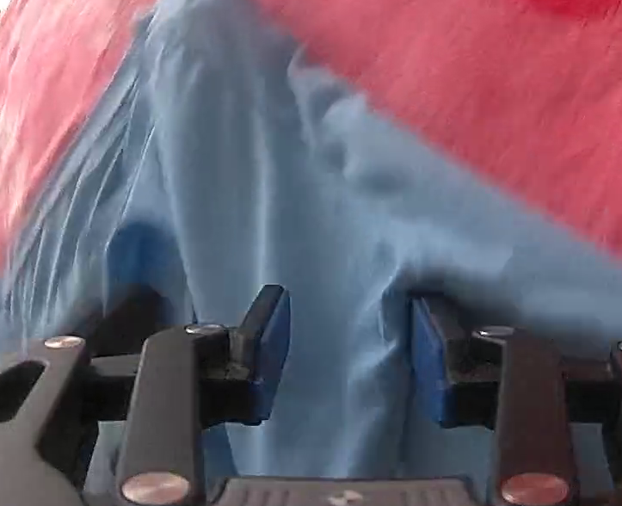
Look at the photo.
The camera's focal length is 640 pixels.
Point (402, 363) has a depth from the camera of 13.8 cm.
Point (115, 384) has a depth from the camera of 9.2 cm.
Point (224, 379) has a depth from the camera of 9.8 cm.
